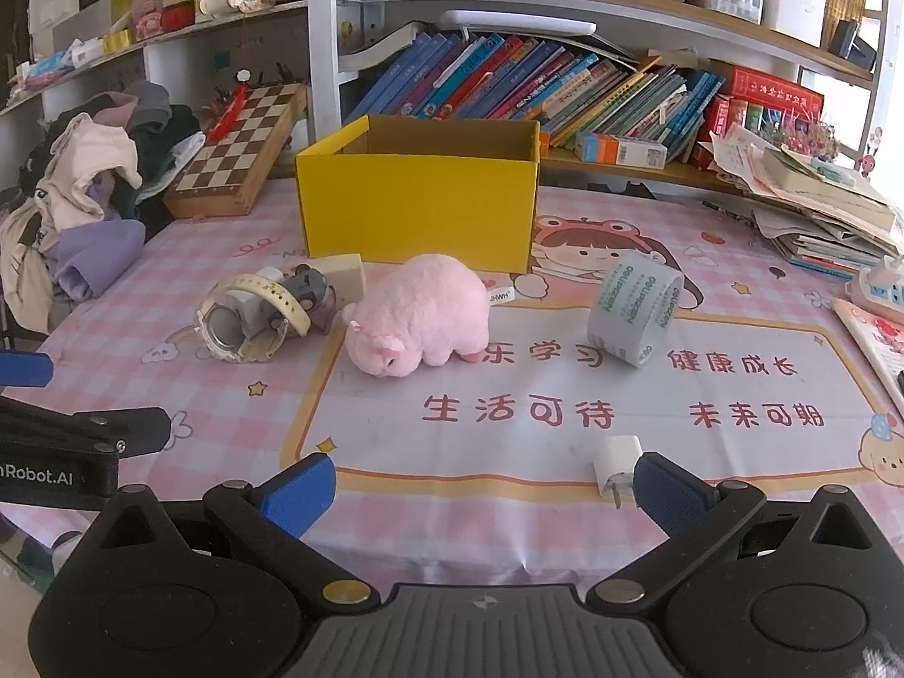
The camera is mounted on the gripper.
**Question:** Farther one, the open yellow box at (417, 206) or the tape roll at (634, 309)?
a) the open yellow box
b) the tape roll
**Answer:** a

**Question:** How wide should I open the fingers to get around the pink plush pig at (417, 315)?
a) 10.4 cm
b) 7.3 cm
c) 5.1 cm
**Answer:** b

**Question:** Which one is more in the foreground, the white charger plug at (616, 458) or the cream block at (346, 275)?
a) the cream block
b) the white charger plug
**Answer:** b

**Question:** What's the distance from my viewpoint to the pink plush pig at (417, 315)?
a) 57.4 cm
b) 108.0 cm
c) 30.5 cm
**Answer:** c

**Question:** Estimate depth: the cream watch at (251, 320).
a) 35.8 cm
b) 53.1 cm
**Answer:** a

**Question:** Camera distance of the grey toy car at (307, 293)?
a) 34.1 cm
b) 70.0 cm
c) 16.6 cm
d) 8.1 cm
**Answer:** a

